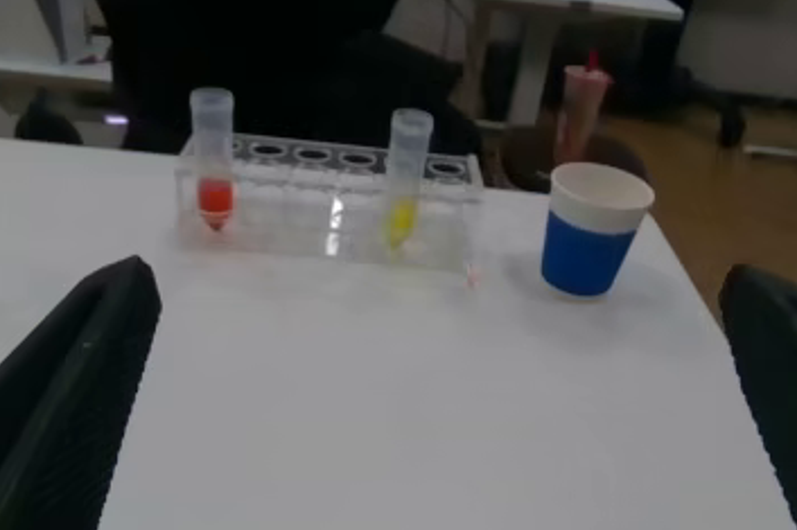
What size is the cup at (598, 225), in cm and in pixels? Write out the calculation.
Real size ≈ 10.6 cm
Edges: (590, 295), (605, 165)
Apparent size = √((605 - 590)² + (295 - 165)²) = 131 px
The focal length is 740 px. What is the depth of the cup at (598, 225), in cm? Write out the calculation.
Distance from the camera = focal length × real size / apparent size = 740 × 10.6 / 131 = 59.9 cm
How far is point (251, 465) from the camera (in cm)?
41.7
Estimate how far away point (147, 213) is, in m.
0.63
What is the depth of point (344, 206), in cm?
62.2
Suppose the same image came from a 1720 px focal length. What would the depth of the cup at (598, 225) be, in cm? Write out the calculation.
Distance from the camera = focal length × real size / apparent size = 1720 × 10.6 / 131 = 139.2 cm
